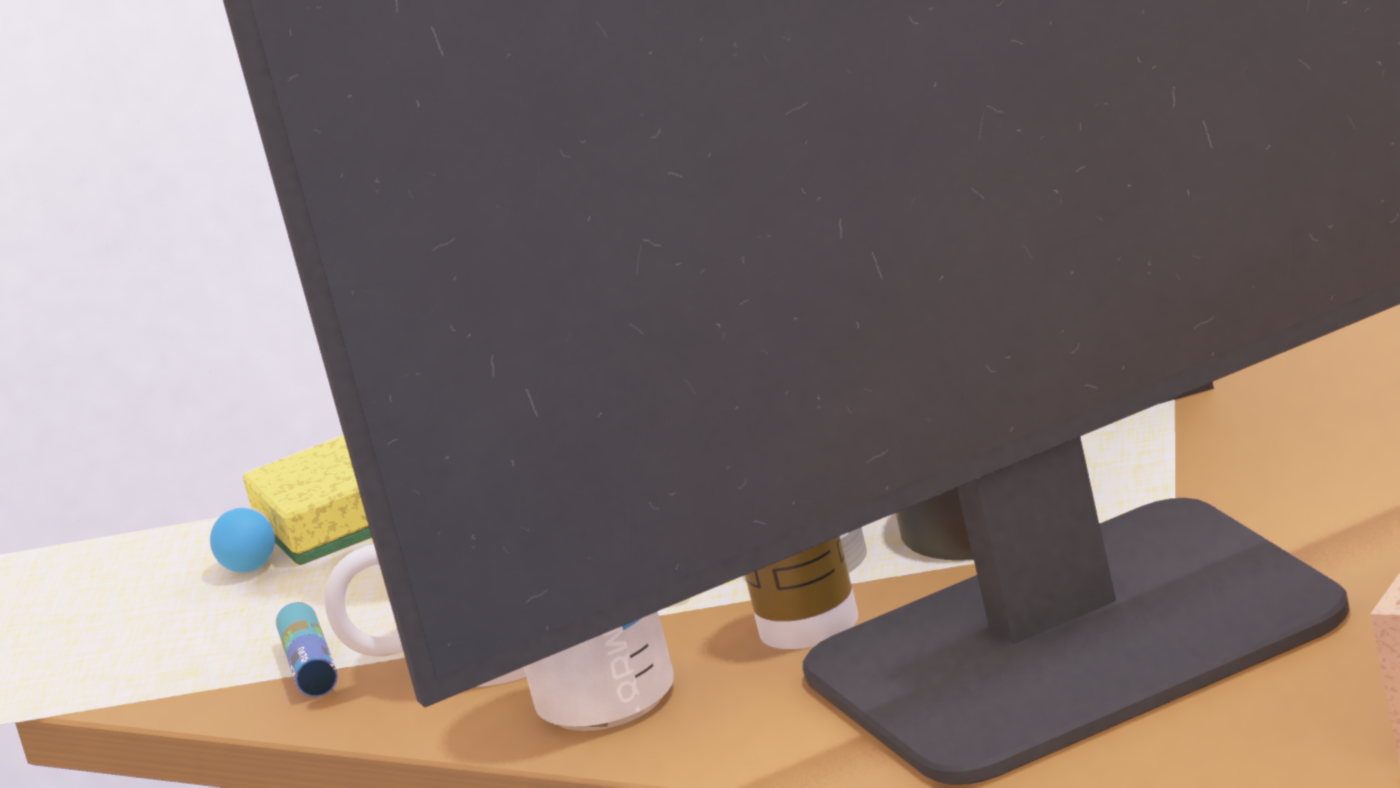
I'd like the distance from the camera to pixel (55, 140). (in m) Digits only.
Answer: 3.1
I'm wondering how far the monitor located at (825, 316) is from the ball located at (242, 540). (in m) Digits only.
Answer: 0.5
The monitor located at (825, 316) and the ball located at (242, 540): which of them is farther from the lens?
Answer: ball
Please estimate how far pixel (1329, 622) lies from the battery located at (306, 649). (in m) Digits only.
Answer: 0.5
